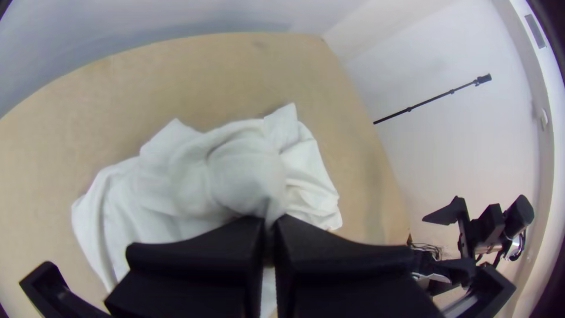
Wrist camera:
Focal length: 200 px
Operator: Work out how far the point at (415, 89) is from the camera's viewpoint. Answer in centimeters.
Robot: About 129.2 centimeters.
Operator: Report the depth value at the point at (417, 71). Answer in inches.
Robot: About 47.8 inches.
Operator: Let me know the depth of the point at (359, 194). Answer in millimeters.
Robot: About 436 millimeters.
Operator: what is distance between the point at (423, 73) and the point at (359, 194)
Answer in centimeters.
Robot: About 152.5 centimeters.
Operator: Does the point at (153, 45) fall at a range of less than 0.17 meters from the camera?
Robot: Nope.
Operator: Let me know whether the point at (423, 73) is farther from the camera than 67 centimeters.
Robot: Yep.
